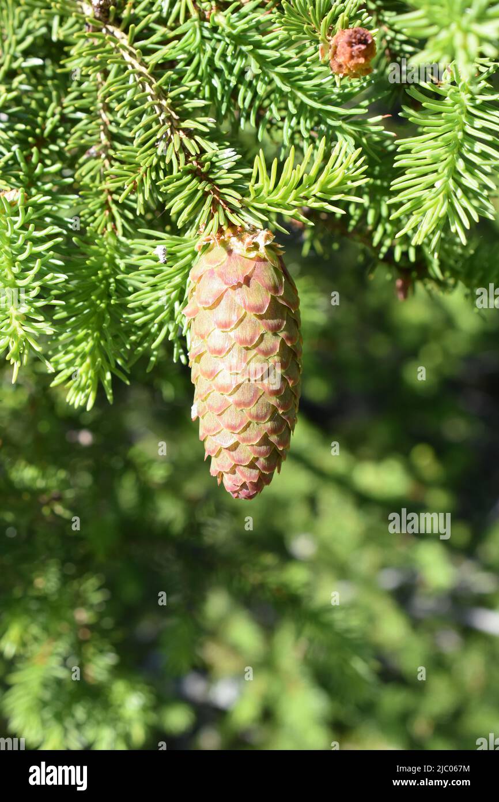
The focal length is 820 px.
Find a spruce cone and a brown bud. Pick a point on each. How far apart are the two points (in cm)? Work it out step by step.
Spruce cone: at (245, 357), depth: about 22.1 cm
Brown bud: at (351, 52), depth: about 21.2 cm
Offset in the image plane: about 8.3 cm
Depth offset = 22.1 - 21.2 = 0.9 cm
Distance = sqrt(offset in the image plane^2 + depth offset^2) = sqrt(8.3^2 + 0.9^2) = 8.3 cm
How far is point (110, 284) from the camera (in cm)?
24.4
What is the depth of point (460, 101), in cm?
21.3
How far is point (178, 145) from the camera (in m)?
0.22
